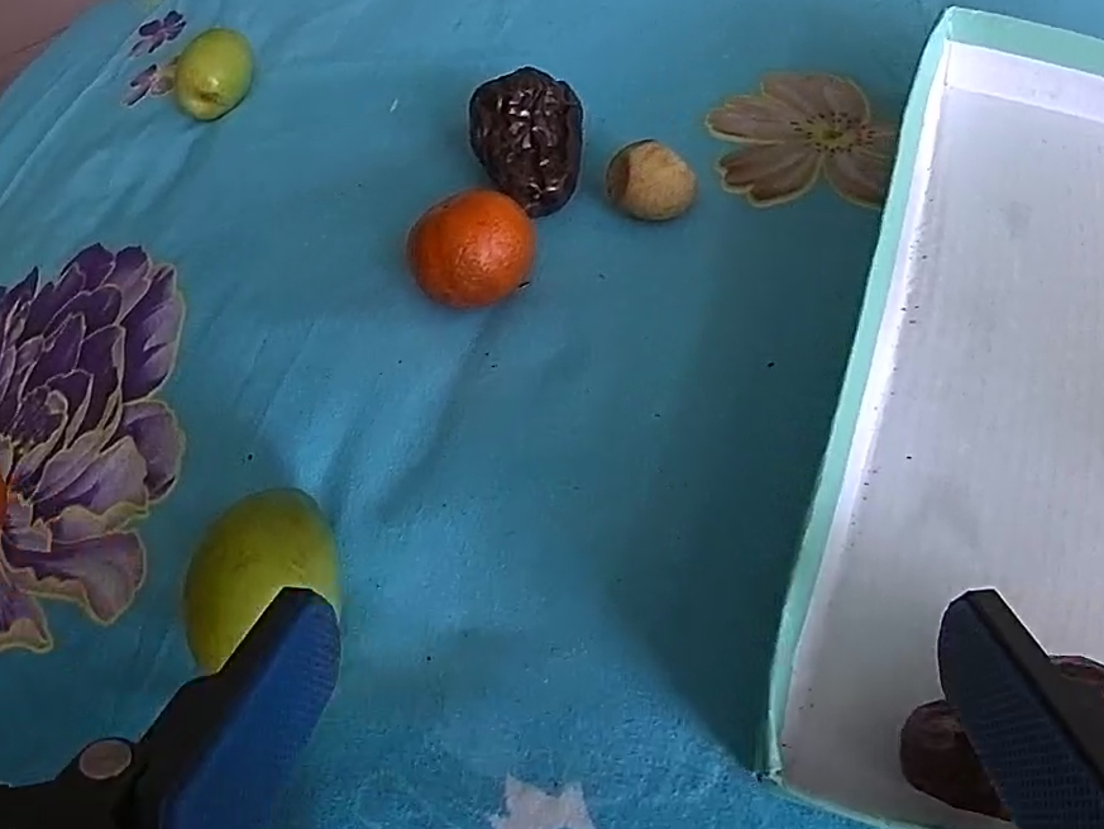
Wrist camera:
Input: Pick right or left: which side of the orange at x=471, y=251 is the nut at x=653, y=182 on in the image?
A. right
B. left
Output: A
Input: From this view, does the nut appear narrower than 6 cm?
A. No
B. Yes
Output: B
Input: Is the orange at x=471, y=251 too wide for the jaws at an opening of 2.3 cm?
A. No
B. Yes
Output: B
